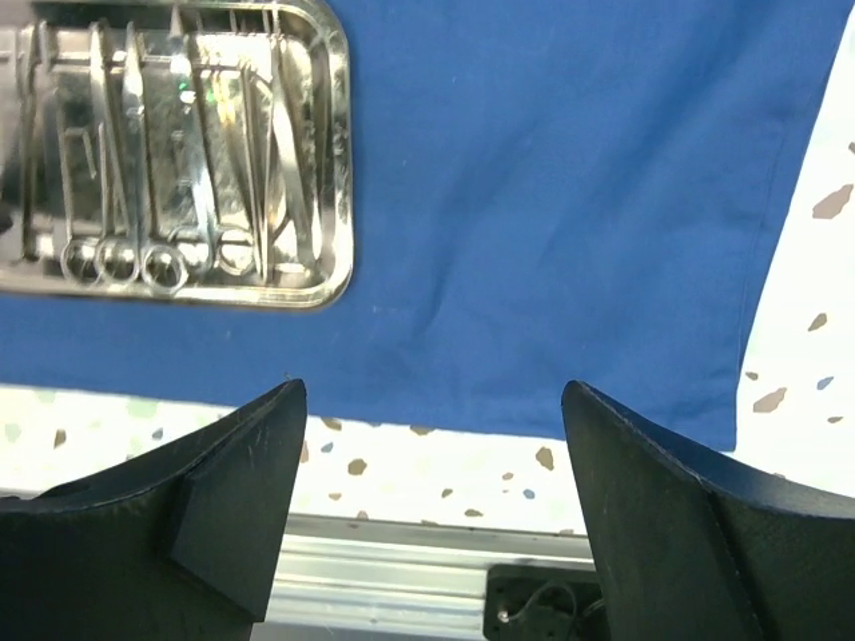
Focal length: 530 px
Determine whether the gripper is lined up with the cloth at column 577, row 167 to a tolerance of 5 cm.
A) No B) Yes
A
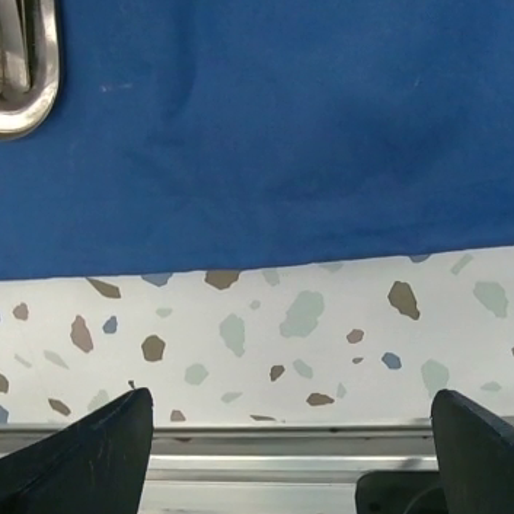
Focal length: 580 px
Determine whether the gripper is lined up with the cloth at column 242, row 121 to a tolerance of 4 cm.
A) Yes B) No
A
